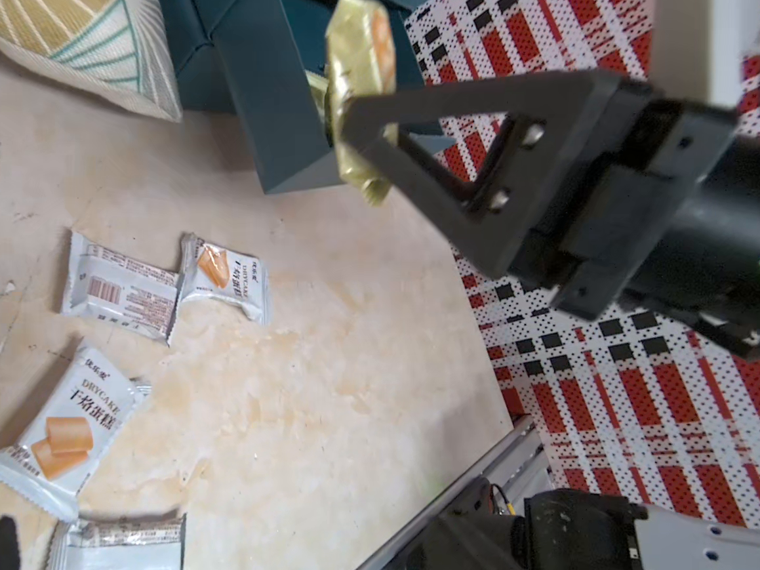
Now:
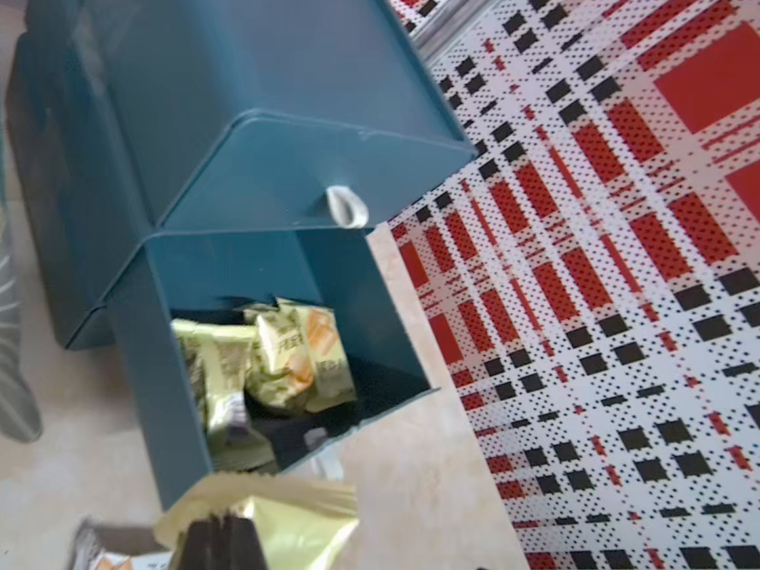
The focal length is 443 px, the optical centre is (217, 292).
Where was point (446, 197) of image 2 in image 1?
[441, 50]
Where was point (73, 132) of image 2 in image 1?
out of view
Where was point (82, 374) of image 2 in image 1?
[168, 129]
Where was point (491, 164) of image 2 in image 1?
[485, 14]
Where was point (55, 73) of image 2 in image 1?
out of view
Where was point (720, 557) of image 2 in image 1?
[626, 324]
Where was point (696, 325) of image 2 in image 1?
hidden
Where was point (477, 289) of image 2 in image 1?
[461, 134]
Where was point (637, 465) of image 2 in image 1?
hidden
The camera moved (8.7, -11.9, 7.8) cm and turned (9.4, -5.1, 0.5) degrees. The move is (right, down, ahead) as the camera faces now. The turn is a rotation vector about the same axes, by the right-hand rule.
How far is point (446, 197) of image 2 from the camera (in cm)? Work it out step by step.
Match in image 1: (441, 50)
Lens distortion: small, but non-square pixels can throw off triangulation
Depth ≈ 64.3 cm
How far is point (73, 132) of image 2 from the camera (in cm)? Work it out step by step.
Match in image 1: out of view, so can't triangulate
Depth ≈ 25.0 cm
